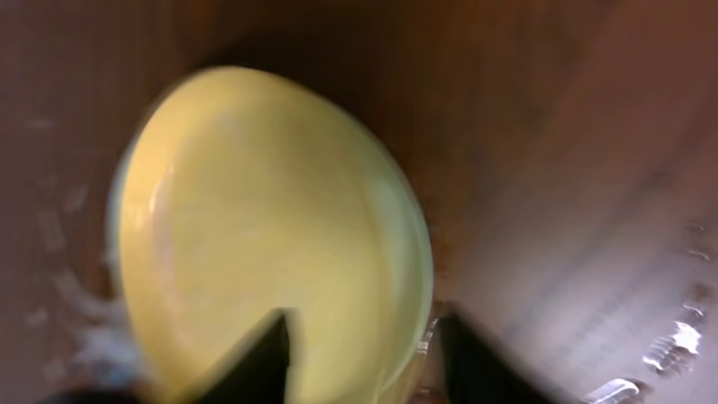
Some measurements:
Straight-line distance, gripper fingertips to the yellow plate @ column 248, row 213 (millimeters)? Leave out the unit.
123

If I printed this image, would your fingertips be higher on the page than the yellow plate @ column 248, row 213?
no

